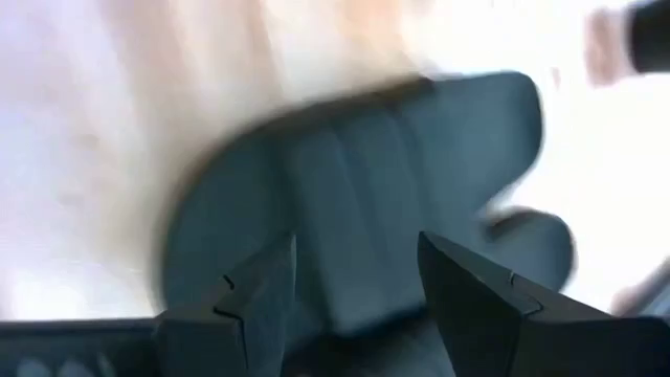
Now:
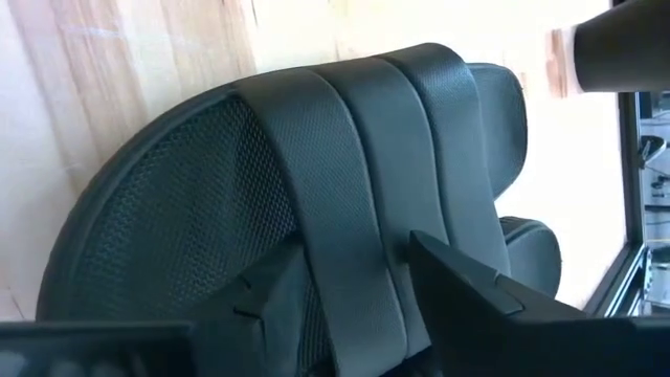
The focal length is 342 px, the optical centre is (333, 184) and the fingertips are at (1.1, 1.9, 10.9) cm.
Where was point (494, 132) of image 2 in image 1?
[502, 130]
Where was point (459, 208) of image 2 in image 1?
[446, 206]
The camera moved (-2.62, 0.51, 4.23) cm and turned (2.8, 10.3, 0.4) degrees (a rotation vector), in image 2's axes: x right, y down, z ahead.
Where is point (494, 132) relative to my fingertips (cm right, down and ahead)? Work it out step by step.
In image 1: (502, 130)
Lens distortion: small
With the camera's turn undone = (502, 130) rotated by (-2.8, -10.3, -0.4) degrees = (430, 149)
Shift in x = 430 - 494 = -64 px
Pixels from centre = 430 - 333 = 97 px
Depth = (focal length × move right - pixels from centre × move ahead) / shift = (342 × (-2.62) - 97 × 4.23) / (-64) = (-896.04 - 410.31) / (-64) = -1306.35 / (-64) = 20.4 cm
Right of the camera ≈ 9.8 cm
Down from the camera ≈ -3.2 cm
Offset = (right, down, depth) - fingertips = (9.8, -3.2, 20.4) - (1.1, 1.9, 10.9) = (8.7, -5.1, 9.5) cm
Between the fingers? no
